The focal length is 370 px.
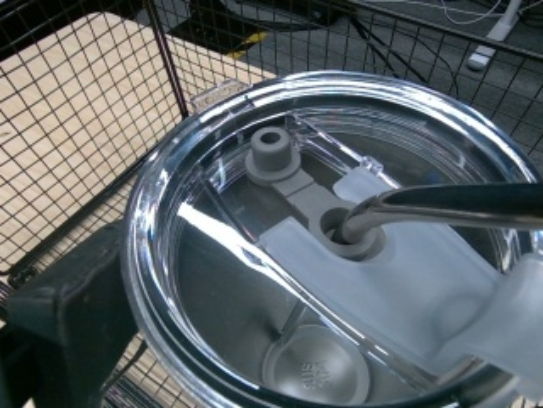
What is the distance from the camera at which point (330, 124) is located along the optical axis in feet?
0.382

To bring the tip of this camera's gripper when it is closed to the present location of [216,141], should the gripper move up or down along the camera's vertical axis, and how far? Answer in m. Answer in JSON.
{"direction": "up", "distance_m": 0.024}

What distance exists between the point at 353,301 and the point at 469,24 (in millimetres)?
1858

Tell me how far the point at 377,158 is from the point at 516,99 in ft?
4.914

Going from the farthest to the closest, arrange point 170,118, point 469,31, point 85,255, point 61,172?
point 469,31, point 170,118, point 61,172, point 85,255

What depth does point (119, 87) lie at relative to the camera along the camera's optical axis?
0.419 m

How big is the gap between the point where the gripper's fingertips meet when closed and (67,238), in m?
0.265

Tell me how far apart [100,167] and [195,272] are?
304 millimetres

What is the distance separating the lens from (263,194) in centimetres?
9.5

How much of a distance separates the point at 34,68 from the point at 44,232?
24.4 cm

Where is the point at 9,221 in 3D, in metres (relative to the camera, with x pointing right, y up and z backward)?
(-0.219, -0.015, -0.322)

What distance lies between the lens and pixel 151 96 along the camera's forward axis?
40.1 centimetres

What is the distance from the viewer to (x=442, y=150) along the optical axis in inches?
3.98

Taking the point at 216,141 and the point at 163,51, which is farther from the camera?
the point at 163,51

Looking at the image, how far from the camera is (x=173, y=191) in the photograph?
0.093 metres

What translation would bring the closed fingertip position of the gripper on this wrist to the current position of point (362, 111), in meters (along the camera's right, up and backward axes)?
(0.012, 0.035, -0.002)

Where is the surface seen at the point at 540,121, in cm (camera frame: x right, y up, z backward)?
(92.9, 28.4, -120.5)

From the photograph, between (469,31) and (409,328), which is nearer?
(409,328)

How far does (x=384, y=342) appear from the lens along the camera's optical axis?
7.0cm

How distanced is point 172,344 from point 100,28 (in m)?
0.544

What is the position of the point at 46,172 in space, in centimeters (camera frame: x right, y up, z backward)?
(-20.4, 2.9, -34.8)

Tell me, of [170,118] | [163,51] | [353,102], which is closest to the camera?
[353,102]

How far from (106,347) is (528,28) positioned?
2.016 metres

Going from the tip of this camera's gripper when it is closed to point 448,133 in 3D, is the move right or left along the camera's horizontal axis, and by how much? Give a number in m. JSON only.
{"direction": "right", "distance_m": 0.033}

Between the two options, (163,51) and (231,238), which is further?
(163,51)

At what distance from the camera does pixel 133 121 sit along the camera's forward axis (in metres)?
0.383

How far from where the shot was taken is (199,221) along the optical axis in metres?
0.093
